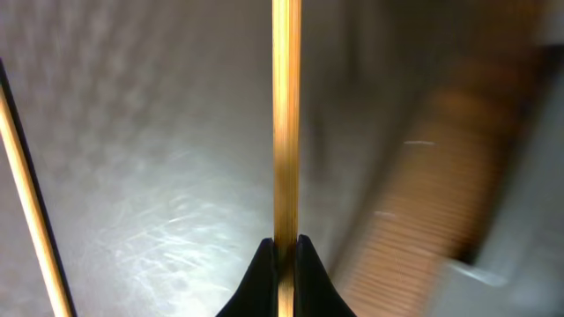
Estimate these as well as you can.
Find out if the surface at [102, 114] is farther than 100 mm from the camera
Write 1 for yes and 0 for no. 1
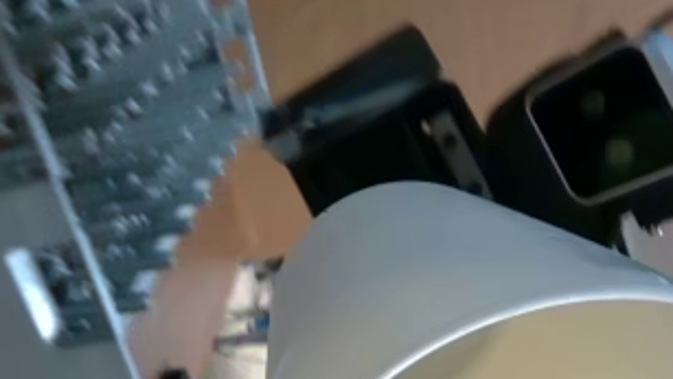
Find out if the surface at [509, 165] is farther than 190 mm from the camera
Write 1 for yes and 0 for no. 1
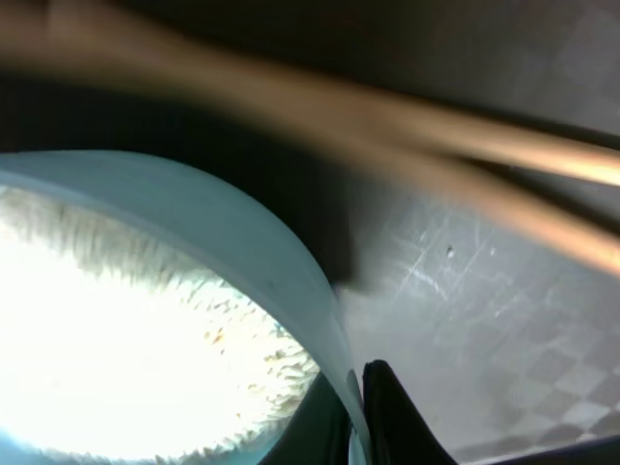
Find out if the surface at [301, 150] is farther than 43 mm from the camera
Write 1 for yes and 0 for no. 1
